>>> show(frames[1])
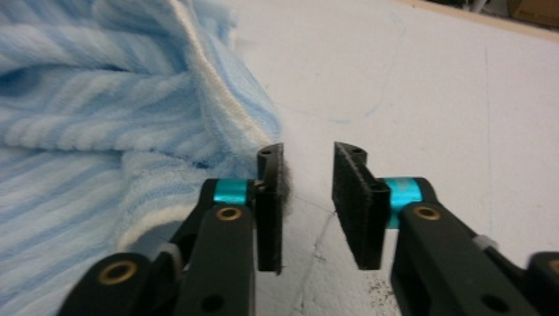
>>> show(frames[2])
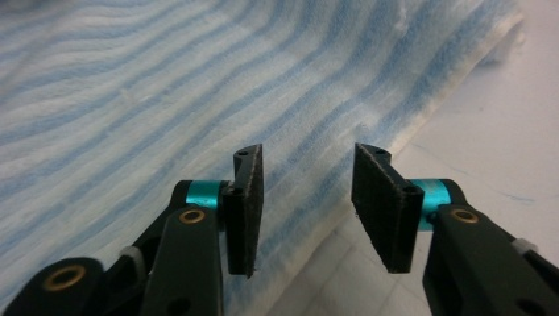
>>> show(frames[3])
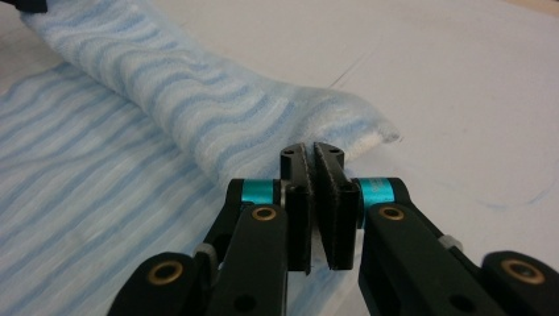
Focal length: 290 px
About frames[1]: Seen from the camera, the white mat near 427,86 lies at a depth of 209 millimetres.
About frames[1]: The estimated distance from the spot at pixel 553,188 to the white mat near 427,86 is 96 millimetres.
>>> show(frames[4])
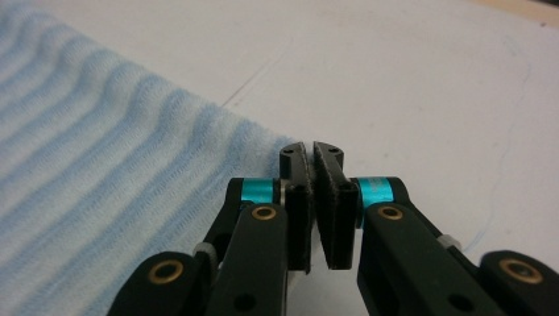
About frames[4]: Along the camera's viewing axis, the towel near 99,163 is 130 millimetres out.
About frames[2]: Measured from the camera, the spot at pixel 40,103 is 138 millimetres away.
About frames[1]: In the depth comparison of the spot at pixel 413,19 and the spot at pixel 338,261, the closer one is the spot at pixel 338,261.
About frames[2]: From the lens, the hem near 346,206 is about 116 millimetres away.
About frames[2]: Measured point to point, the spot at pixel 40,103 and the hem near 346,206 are 152 millimetres apart.
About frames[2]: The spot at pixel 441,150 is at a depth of 132 millimetres.
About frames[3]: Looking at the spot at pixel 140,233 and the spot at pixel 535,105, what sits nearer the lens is the spot at pixel 140,233.
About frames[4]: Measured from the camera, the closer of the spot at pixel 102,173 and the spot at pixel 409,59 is the spot at pixel 102,173.
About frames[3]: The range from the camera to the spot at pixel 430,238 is 60 millimetres.
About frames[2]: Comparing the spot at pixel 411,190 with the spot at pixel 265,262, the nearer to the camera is the spot at pixel 411,190.
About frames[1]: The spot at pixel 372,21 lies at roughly 265 millimetres from the camera.
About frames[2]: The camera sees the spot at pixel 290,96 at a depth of 136 millimetres.
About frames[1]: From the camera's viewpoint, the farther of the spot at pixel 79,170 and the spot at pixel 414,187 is the spot at pixel 79,170.
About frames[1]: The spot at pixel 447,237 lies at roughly 60 millimetres from the camera.
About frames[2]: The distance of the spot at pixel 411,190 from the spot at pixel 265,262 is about 59 millimetres.
